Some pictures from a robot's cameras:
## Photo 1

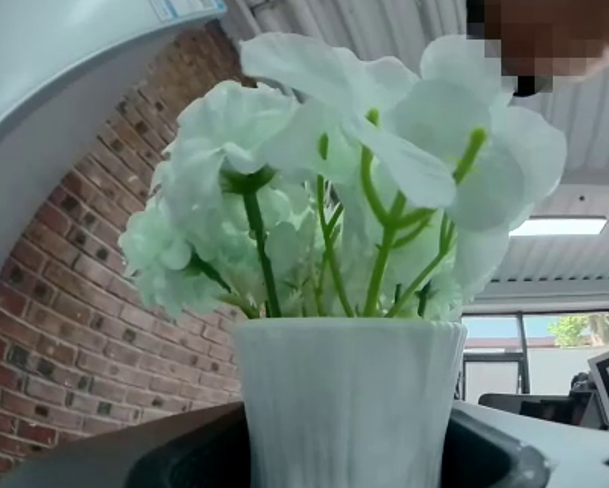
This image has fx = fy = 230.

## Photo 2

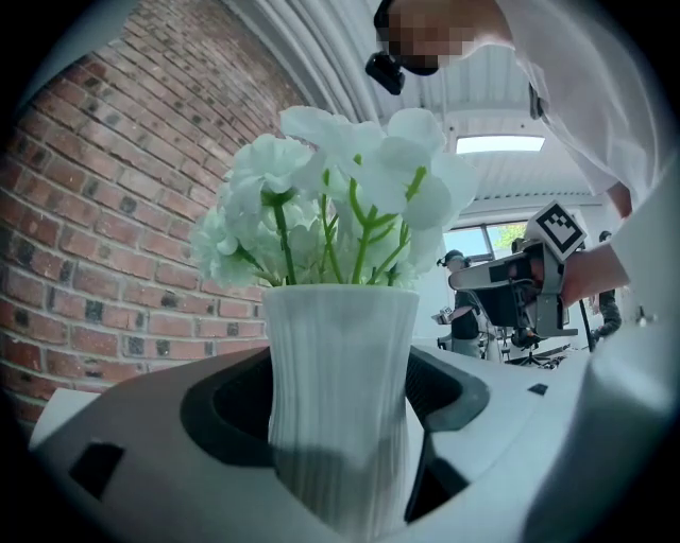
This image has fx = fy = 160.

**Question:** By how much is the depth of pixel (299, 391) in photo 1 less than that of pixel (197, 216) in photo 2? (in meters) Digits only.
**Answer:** 0.29

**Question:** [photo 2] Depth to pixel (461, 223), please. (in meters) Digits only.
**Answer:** 2.69

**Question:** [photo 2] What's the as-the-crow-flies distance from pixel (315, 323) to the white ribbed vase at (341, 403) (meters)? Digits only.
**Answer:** 0.04

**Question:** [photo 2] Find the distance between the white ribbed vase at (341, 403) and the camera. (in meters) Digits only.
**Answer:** 0.06

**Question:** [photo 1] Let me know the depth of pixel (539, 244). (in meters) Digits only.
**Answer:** 2.00

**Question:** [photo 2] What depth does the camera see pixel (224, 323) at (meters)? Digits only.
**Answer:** 0.39

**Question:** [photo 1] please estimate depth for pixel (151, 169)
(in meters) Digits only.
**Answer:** 0.75

